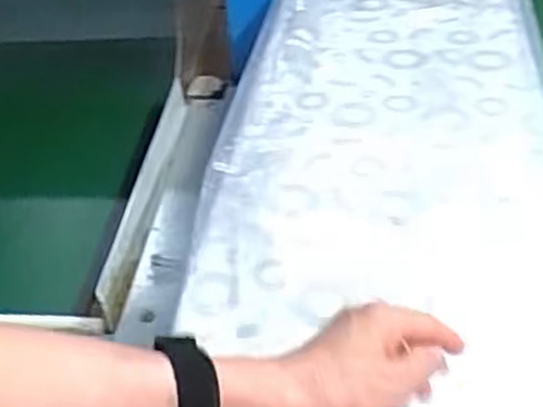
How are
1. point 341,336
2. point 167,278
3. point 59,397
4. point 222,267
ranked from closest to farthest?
1. point 59,397
2. point 341,336
3. point 222,267
4. point 167,278

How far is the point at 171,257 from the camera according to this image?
839 mm

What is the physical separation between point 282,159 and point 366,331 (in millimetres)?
308

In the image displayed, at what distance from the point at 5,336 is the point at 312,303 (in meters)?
0.286

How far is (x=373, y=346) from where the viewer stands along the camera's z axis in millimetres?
439

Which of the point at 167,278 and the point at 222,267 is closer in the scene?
the point at 222,267

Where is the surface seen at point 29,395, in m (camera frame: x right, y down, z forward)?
(-0.111, 0.088, 0.360)

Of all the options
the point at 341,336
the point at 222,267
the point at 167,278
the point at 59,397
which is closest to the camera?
the point at 59,397

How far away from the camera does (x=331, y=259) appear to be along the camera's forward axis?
0.633 meters

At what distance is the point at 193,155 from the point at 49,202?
0.195 metres

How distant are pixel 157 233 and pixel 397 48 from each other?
343mm

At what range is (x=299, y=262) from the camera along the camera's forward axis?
2.075ft

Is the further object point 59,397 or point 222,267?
point 222,267

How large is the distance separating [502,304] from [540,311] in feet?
0.086

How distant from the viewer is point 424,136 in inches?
30.00

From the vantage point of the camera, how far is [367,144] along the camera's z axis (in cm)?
76.1

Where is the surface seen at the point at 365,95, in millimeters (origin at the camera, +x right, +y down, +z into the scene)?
(95, -114, 842)

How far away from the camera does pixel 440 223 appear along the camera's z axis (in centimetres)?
66.5

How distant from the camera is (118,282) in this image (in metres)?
0.812

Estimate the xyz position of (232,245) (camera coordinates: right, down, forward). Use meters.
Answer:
(-0.034, 0.034, 0.655)

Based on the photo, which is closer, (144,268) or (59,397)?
(59,397)

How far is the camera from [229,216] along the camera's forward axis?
2.224ft

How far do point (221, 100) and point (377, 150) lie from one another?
38.8 centimetres
